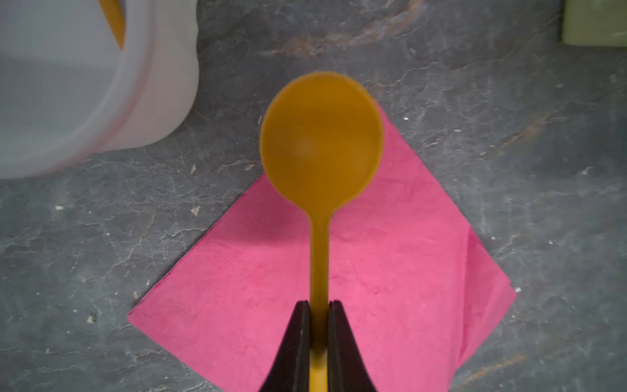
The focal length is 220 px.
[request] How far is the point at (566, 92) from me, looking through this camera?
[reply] I'd estimate 14.9 centimeters.
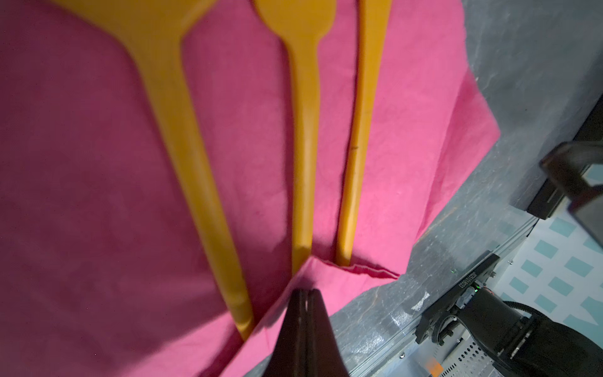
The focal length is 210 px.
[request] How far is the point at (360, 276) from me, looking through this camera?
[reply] I'd estimate 11.0 centimeters.
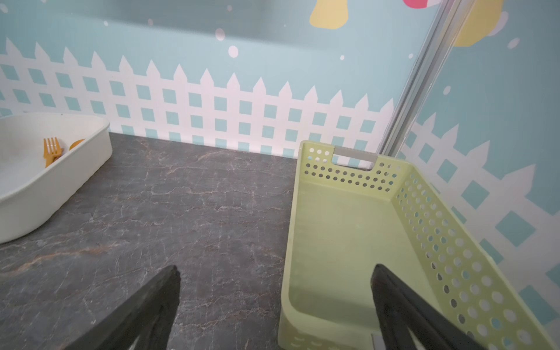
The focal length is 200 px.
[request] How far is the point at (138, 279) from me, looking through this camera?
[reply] I'd estimate 22.0 centimeters.
